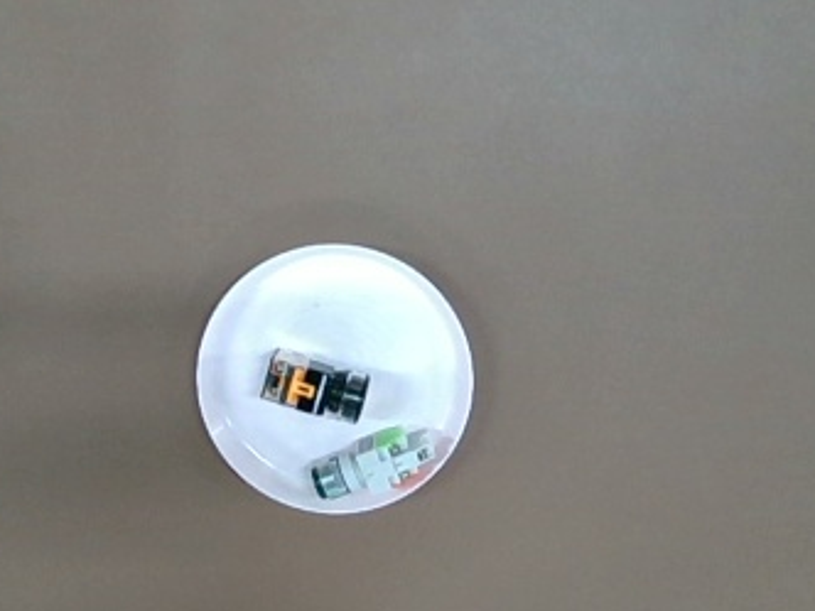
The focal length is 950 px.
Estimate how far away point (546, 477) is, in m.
0.657
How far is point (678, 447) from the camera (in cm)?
65.0
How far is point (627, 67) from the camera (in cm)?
60.8
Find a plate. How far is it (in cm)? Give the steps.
Pixel: (352, 310)
Endpoints: (197, 379), (472, 379)
Span in pixels = 472 - 197 = 275 px
Real span ~ 18.4 cm
Distance = focal length * real span / span in pixels = 950 * 18.4 / 275 = 63.6 cm
